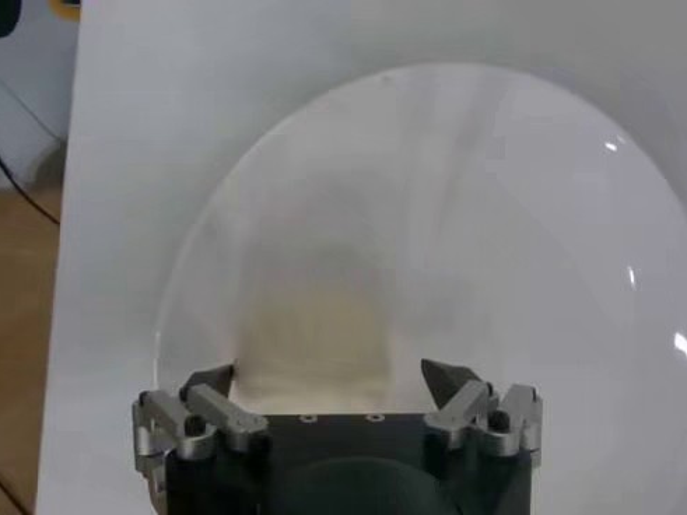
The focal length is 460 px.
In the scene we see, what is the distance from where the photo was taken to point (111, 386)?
0.754 feet

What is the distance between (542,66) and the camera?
276 millimetres

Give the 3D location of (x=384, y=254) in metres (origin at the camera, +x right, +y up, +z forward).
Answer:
(0.022, 0.002, 0.254)

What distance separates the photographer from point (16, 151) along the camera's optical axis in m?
0.68

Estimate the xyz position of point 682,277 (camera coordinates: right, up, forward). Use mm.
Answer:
(196, -12, 281)

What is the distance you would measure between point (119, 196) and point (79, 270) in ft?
0.14

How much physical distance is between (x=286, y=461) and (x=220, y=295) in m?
0.11

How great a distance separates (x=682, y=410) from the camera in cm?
28.7

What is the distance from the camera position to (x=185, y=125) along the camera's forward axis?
233mm

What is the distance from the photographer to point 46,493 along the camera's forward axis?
0.737 ft

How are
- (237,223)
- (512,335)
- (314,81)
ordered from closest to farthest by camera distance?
1. (237,223)
2. (314,81)
3. (512,335)

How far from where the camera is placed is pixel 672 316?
0.28m

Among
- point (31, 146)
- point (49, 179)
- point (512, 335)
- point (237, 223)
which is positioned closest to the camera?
point (237, 223)

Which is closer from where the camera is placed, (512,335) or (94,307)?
(94,307)

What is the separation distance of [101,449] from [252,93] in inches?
8.01

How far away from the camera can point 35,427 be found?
2.975 ft

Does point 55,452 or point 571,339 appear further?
point 571,339

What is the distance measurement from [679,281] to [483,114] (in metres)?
0.15

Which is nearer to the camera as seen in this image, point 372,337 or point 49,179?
point 372,337

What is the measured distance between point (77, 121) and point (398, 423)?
0.679 ft

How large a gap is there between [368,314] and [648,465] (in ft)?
0.64

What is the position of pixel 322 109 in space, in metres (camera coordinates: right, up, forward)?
(-0.011, 0.072, 0.227)

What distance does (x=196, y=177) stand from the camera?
23.6 centimetres
